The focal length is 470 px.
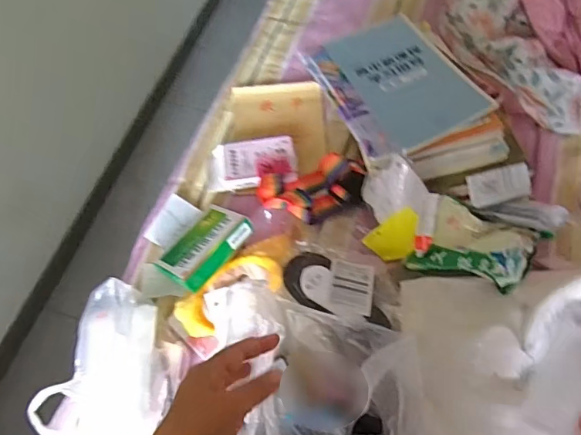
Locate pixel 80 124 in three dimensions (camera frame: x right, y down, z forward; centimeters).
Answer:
(-69.3, -30.8, 161.1)

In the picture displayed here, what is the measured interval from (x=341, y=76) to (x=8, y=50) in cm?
102.5

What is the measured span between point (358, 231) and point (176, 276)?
1.077 feet

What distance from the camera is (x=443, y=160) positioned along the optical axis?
733 mm

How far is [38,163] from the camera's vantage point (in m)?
1.45

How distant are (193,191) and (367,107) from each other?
374 mm

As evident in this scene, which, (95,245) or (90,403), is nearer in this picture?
(90,403)

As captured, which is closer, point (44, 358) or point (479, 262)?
point (479, 262)

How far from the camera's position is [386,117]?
0.78 metres

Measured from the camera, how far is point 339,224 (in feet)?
2.84

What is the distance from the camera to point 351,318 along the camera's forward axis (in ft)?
2.34

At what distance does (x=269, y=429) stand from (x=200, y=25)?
1784 mm

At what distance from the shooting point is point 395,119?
2.525 ft

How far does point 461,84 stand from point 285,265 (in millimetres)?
416

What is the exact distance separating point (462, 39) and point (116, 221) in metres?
1.20

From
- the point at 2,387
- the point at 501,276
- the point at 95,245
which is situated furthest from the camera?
the point at 95,245

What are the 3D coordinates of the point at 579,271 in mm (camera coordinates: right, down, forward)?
(439, 83, 692)

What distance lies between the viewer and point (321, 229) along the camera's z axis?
0.86 meters

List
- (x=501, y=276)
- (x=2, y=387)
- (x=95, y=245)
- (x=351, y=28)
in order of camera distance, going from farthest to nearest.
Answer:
(x=95, y=245)
(x=2, y=387)
(x=351, y=28)
(x=501, y=276)

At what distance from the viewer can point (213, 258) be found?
79.5 cm

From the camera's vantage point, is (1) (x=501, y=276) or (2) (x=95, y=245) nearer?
(1) (x=501, y=276)

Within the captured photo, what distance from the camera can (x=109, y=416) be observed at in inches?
30.27

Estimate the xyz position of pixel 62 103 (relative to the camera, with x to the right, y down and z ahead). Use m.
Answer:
(-0.716, -0.359, 1.539)
